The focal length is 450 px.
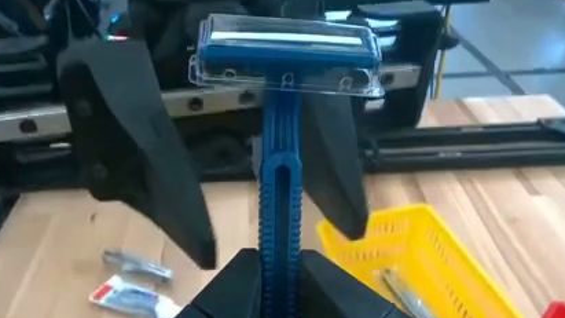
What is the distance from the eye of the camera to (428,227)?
42.8cm

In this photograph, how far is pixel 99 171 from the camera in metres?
0.153

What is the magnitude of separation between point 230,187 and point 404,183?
8.28 inches

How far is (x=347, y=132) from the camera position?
13.9 cm

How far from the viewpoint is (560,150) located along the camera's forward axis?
57.6 centimetres

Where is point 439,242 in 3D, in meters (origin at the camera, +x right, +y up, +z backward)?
(0.141, -0.077, -0.414)

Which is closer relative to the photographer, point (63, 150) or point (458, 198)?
point (63, 150)

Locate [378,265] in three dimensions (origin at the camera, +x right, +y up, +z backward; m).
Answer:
(0.092, -0.103, -0.434)

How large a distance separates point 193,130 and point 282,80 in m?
0.086

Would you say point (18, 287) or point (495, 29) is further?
point (495, 29)

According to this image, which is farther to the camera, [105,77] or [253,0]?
[253,0]

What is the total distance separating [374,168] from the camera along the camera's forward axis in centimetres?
56.0

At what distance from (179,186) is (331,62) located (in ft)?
0.170

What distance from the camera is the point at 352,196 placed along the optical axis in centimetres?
12.4

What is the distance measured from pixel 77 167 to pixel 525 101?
2.289 ft

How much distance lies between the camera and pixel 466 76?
2711mm

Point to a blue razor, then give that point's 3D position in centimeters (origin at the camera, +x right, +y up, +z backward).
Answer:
(279, 175), at (-0.1, -0.4, -10.2)

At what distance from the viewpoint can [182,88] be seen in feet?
0.551
